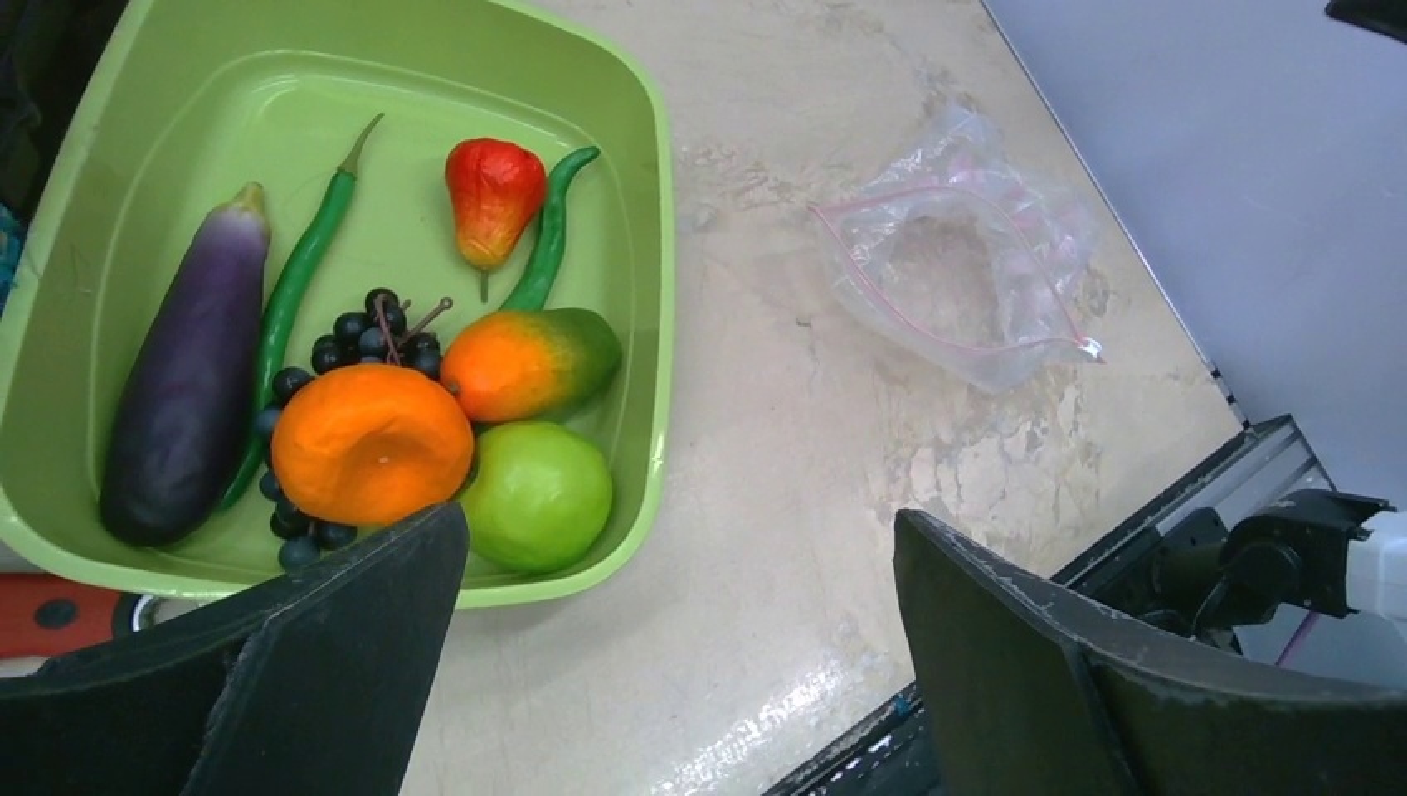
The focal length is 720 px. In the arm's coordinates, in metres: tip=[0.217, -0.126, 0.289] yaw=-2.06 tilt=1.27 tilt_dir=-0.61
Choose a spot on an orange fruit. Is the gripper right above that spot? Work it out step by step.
Orange fruit: at (374, 438)
Going straight down, the gripper lands at: (511, 634)
Gap right in the picture ≈ -0.077 m
Gap up in the picture ≈ 0.070 m
Picture right, in the arm's axes = (cos(yaw), sin(yaw)) = (cos(-2.06), sin(-2.06)) = (-0.470, -0.883)
Picture up, in the arm's axes = (-sin(yaw), cos(yaw)) = (0.883, -0.470)
Move = gap right × picture right + gap up × picture up = -0.077 × (-0.470, -0.883) + 0.070 × (0.883, -0.470) = (0.098, 0.035) m
Goal = tip + move = (0.217, -0.126) + (0.098, 0.035) = (0.315, -0.091) m
Distance to move = √(0.098² + 0.035²) = 0.104 m
Lined up (within 0.02 m)? 0.104 ≥ 0.02, so no
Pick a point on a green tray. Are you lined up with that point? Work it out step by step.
Green tray: at (241, 83)
Going straight down, the gripper lands at: (511, 634)
Gap right in the picture ≈ -0.195 m
Gap up in the picture ≈ 0.302 m
Picture right, in the arm's axes = (cos(yaw), sin(yaw)) = (cos(-2.06), sin(-2.06)) = (-0.470, -0.883)
Picture up, in the arm's axes = (-sin(yaw), cos(yaw)) = (0.883, -0.470)
Move = gap right × picture right + gap up × picture up = -0.195 × (-0.470, -0.883) + 0.302 × (0.883, -0.470) = (0.358, 0.030) m
Goal = tip + move = (0.217, -0.126) + (0.358, 0.030) = (0.575, -0.096) m
Distance to move = √(0.358² + 0.030²) = 0.359 m
Lined up (within 0.02 m)? 0.359 ≥ 0.02, so no
